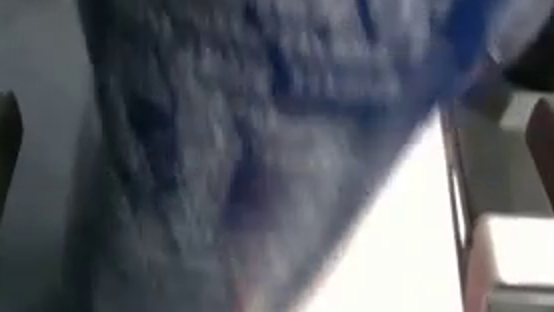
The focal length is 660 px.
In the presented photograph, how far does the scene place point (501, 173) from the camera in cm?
50.7

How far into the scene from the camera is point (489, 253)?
45.7 cm

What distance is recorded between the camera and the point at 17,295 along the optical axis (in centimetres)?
20.2

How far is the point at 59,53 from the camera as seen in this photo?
255 mm

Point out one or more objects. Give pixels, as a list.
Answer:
- can [251,119]

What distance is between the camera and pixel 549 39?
0.502 meters

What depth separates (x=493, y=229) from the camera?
1.532 ft

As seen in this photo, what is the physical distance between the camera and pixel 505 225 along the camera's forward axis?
471 millimetres
